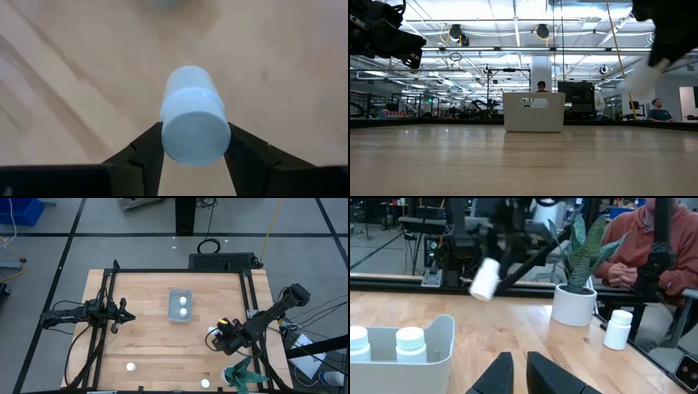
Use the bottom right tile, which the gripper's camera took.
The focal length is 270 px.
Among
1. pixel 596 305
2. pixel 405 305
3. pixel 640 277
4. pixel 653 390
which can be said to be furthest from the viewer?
pixel 640 277

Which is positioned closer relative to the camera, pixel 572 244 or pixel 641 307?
pixel 572 244

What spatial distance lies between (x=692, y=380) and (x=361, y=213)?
4509 millimetres

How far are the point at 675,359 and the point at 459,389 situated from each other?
1.353 feet

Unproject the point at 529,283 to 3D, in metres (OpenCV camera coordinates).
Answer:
(0.014, -0.038, 0.856)

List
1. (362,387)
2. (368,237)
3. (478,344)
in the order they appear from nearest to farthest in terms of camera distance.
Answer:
1. (362,387)
2. (478,344)
3. (368,237)

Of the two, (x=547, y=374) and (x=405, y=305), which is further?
(x=405, y=305)

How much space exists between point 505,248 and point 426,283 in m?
0.337

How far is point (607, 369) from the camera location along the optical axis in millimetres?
474

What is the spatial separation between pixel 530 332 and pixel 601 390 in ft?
0.673

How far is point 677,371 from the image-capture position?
46.3cm

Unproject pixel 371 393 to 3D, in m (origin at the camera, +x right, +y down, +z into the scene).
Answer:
(-0.164, 0.105, 0.269)

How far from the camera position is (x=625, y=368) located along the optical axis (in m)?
0.486

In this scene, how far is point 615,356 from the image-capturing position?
1.713 ft

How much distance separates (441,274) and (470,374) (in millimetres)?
483

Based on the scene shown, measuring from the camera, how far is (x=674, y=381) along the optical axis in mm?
467

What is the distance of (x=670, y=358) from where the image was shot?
1.787 ft

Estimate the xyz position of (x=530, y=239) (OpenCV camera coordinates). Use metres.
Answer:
(0.011, -0.101, 0.502)

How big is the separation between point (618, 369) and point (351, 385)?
407 millimetres

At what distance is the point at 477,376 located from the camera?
0.398m

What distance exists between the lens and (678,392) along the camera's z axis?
1.436ft

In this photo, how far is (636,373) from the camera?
0.475 metres

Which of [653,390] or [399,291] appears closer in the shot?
[653,390]
